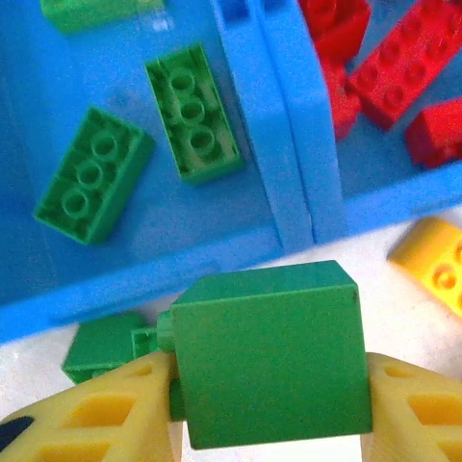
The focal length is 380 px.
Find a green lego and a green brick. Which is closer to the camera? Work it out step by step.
Green lego: at (269, 341), depth ≈ 7.7 cm
Green brick: at (190, 105), depth ≈ 19.2 cm
Comparison: 7.7 < 19.2
Closer: green lego
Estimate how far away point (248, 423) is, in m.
0.078
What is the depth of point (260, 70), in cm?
9.6
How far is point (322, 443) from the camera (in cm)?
19.5
